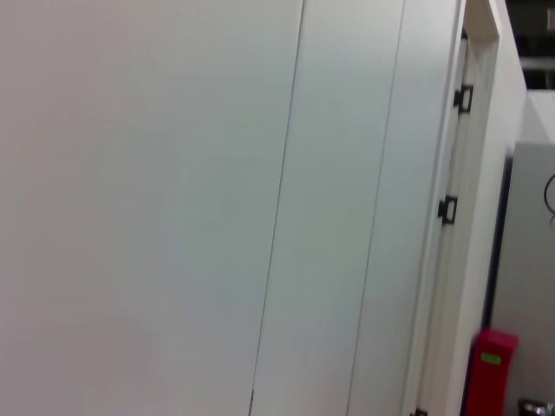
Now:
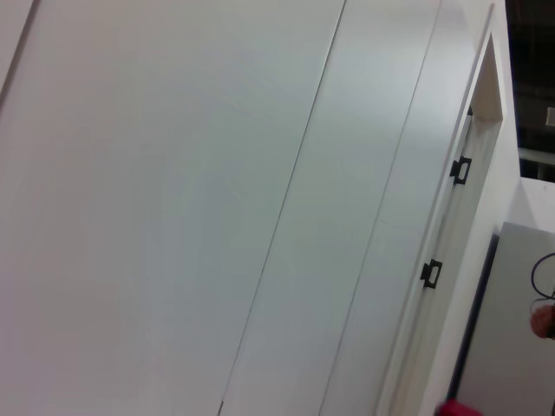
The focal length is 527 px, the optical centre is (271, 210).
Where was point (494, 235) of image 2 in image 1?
[508, 157]
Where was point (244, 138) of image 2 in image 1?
[225, 139]
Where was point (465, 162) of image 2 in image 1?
[467, 89]
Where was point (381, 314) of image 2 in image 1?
[399, 266]
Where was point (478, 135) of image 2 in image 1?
[476, 58]
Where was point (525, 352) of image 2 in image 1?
[554, 267]
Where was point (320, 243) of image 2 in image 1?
[324, 218]
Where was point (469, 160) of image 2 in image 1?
[471, 87]
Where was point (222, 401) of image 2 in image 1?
[251, 391]
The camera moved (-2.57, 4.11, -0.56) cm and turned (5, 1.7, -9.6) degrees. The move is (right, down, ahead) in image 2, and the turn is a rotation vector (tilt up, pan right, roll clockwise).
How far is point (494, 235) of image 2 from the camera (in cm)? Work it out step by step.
Same point in image 1: (508, 157)
Lens distortion: small
Corrected for the turn = (508, 157) rotated by (-5, -1.7, 9.6) degrees = (491, 242)
Disparity in y = 242 - 235 = 7 px, too small to triangulate
Estimated depth: about 305.6 cm
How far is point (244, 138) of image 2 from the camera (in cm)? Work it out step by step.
Same point in image 1: (225, 139)
Lens distortion: small
Corrected for the turn = (225, 139) rotated by (-5, -1.7, 9.6) degrees = (218, 177)
Disparity in y = 177 - 138 = 39 px
Pixels from centre = 177 - 210 = -33 px
Depth = (focal length * move down - pixels from centre * move ahead) / disparity = (527 * 4.11 - (-33) * (-0.56)) / 39 = (2165.97 - 18.48) / 39 = 2147.49 / 39 = 55.1 cm
